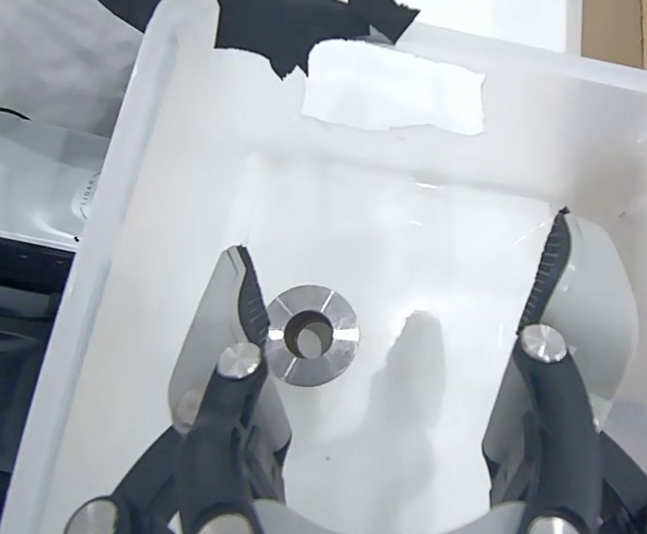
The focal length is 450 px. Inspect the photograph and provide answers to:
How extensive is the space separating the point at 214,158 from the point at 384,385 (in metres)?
0.144

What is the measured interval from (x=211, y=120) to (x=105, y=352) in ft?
0.414

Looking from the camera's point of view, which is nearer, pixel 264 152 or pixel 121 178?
pixel 121 178

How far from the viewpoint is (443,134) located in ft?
0.644

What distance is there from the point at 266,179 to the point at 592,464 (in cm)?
20.7

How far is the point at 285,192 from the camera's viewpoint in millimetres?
240

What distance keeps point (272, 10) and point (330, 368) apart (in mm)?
127

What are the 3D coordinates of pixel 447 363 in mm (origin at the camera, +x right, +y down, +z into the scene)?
(60, 49, 217)

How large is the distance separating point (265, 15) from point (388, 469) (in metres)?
0.195

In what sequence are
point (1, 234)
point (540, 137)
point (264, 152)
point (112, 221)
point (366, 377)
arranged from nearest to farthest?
point (112, 221), point (540, 137), point (366, 377), point (264, 152), point (1, 234)

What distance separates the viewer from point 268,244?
0.235m

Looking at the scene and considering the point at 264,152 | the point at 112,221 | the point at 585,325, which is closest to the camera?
the point at 585,325

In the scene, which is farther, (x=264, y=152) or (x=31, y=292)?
(x=31, y=292)

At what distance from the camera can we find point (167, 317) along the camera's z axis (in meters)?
0.230

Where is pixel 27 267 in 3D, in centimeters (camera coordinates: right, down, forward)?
(-31.5, 0.0, 53.4)

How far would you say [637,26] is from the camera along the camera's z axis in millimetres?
179

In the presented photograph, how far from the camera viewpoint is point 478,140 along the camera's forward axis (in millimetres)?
194

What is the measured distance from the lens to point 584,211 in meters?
0.206

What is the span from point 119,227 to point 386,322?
127 mm

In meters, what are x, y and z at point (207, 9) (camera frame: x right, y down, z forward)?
(-0.040, -0.087, 0.155)

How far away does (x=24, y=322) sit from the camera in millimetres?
573

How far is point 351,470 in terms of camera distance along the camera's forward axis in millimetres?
211

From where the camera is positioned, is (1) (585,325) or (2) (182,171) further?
(2) (182,171)
